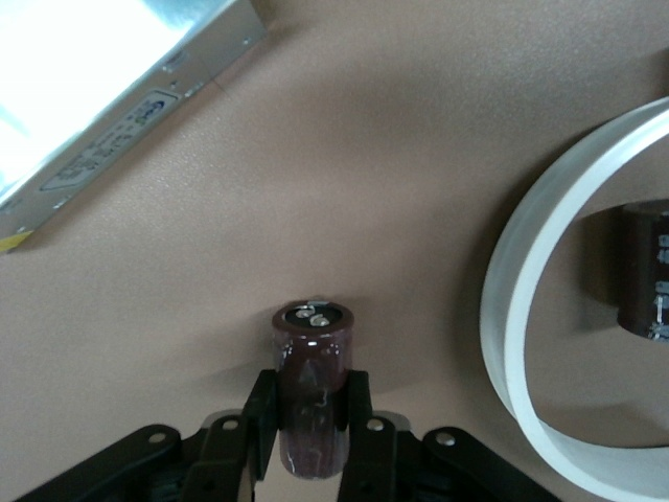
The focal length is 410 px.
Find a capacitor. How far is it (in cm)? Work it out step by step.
Pixel: (312, 329)
Opposite edges: (313, 300), (313, 478)
Apparent size = 478 - 300 = 178 px
True size ≈ 6.5 cm
Depth = focal length × true size / apparent size = 410 × 6.5 / 178 = 15.0 cm
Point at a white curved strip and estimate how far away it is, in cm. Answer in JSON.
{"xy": [623, 475], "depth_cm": 16.7}
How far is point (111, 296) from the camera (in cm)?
15.8
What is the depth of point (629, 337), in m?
0.170
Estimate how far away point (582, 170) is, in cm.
12.9
